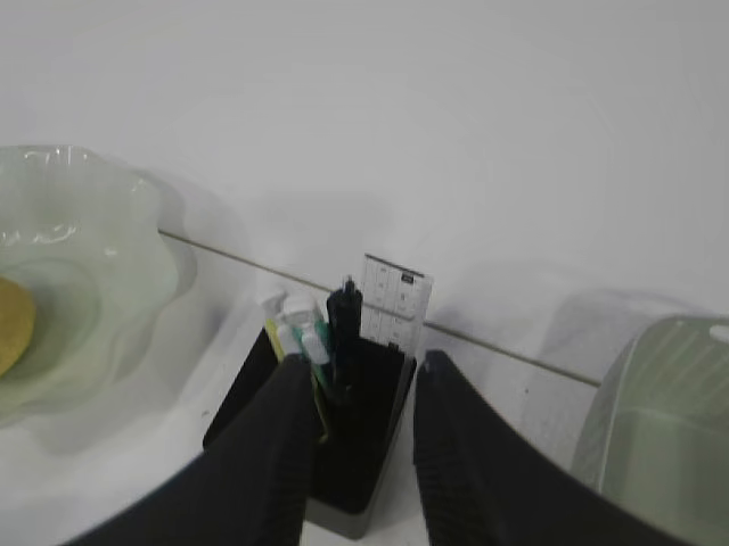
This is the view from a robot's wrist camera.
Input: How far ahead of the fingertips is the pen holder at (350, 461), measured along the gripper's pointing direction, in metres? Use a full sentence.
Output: The along-axis distance from the fingertips to the pen holder at (350, 461) works out to 0.145 m.
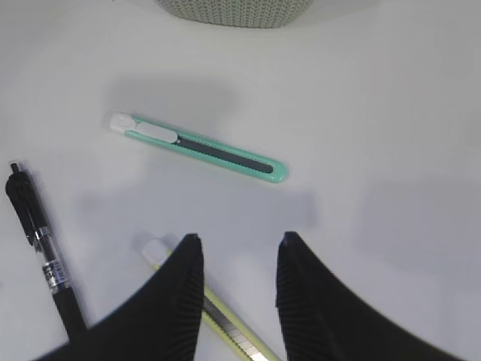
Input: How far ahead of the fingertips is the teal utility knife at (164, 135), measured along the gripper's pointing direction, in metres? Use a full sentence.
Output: The along-axis distance from the fingertips to the teal utility knife at (164, 135) works out to 0.145 m.
